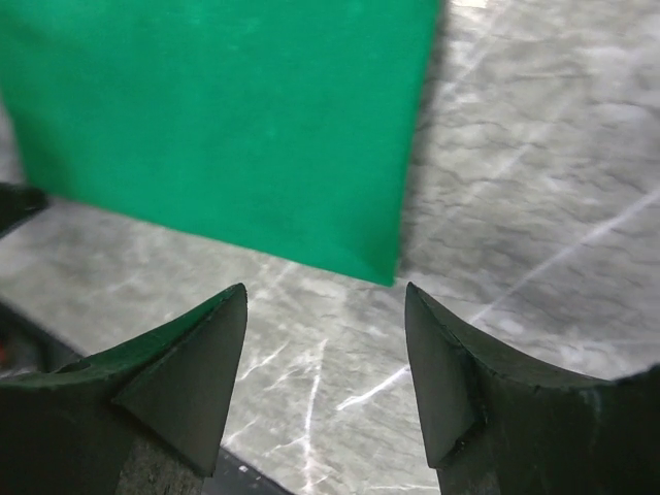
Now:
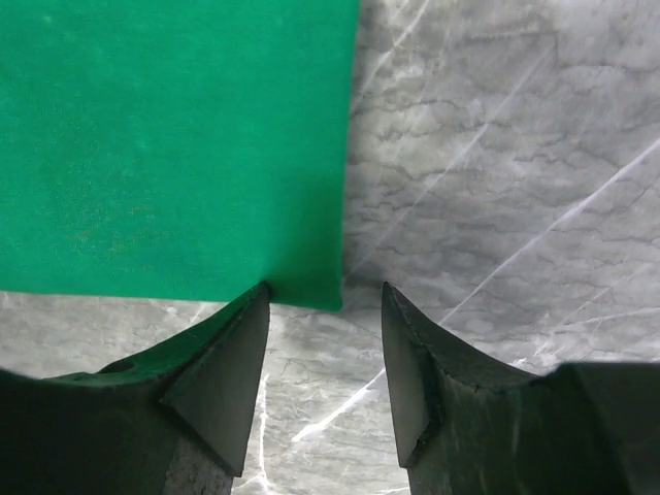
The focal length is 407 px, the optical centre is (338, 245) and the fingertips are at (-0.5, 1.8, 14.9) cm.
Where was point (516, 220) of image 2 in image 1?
[549, 230]
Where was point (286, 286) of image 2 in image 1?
[352, 260]
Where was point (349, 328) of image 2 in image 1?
[397, 307]
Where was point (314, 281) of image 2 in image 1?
[374, 259]
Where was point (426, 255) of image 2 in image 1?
[468, 251]
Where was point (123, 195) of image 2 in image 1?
[251, 167]
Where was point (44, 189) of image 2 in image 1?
[204, 156]
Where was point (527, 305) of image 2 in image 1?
[557, 314]
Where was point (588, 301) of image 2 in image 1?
[617, 321]
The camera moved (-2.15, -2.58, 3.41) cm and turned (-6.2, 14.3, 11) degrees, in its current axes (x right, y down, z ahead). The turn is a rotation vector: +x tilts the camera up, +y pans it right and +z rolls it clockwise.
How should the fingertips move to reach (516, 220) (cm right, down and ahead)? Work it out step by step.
Same point in image 1: (549, 230)
Lens distortion: small
Corrected for the turn = (549, 230) rotated by (6.2, -14.3, -11) degrees = (425, 161)
Parallax in x = 425 − 516 = -91 px
Pixels from centre = 425 − 338 = 87 px
Depth = (focal length × move right − pixels from centre × move ahead) ÷ parallax = (407 × (-2.15) − 87 × 3.41) ÷ (-91) = (-875.05 − 296.67) ÷ (-91) = -1171.72 ÷ (-91) = 12.9 cm
Right of the camera = (x − centre x) × depth ÷ focal length = (516 − 338) × 12.9 ÷ 407 = 5.6 cm
Down from the camera = (y − centre y) × depth ÷ focal length = (220 − 245) × 12.9 ÷ 407 = -0.8 cm
From the fingertips = (right, down, depth) − fingertips = (5.6, -0.8, 12.9) − (-0.5, 1.8, 14.9) = (6.1, -2.6, -2.0) cm
Would closing now pinch that exact spot? no
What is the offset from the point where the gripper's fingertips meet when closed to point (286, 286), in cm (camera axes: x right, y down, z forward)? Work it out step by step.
Same point in image 1: (352, 260)
Lens distortion: small
Corrected for the turn = (352, 260) rotated by (6.2, -14.3, -11) degrees = (248, 223)
Parallax in y = 223 − 286 = -63 px
Pixels from centre = 223 − 245 = -22 px
Depth = (focal length × move down − pixels from centre × move ahead) ÷ parallax = (407 × (-2.58) − (-22) × 3.41) ÷ (-63) = (-1050.06 − (-75.02)) ÷ (-63) = -975.04 ÷ (-63) = 15.5 cm
Right of the camera = (x − centre x) × depth ÷ focal length = (286 − 338) × 15.5 ÷ 407 = -2.0 cm
Down from the camera = (y − centre y) × depth ÷ focal length = (286 − 245) × 15.5 ÷ 407 = 1.6 cm
From the fingertips = (right, down, depth) − fingertips = (-2.0, 1.6, 15.5) − (-0.5, 1.8, 14.9) = (-1.5, -0.2, 0.6) cm
Would closing now pinch that exact spot? maybe
